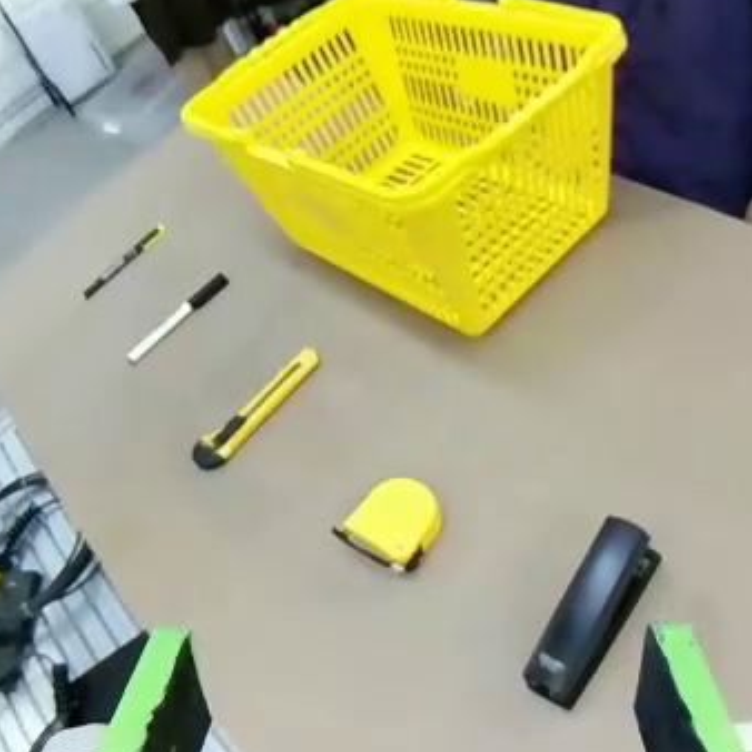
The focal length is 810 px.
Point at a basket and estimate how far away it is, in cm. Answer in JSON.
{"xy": [419, 132], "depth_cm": 86.9}
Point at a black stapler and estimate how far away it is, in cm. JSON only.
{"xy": [612, 577], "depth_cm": 46.1}
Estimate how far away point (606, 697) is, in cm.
46.5
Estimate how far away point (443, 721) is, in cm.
48.8
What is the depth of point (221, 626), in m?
0.585
